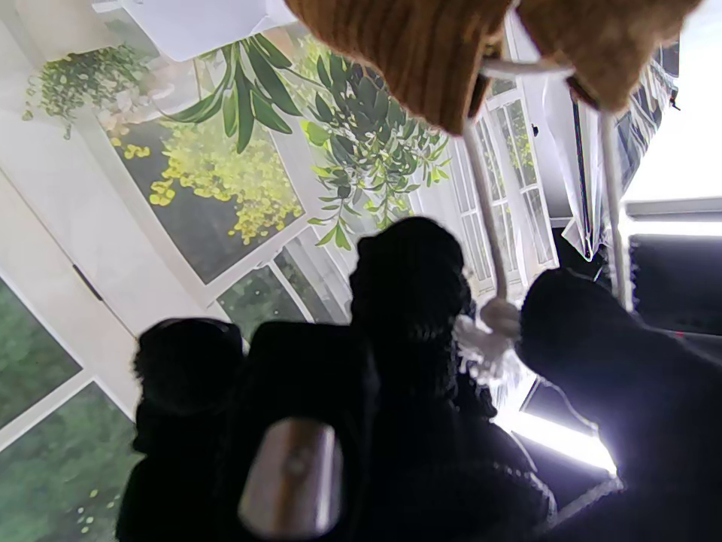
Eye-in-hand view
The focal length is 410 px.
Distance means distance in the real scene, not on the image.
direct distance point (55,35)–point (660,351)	47.1cm
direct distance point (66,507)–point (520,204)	105.5cm
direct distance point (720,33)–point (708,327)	217.7cm
